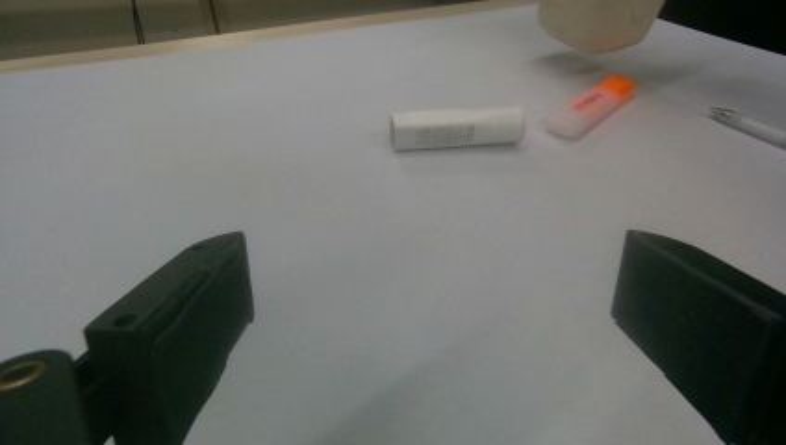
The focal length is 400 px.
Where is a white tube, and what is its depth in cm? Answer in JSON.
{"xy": [456, 130], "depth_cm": 26.0}
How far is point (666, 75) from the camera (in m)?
0.390
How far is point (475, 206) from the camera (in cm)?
22.8
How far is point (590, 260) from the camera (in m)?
0.203
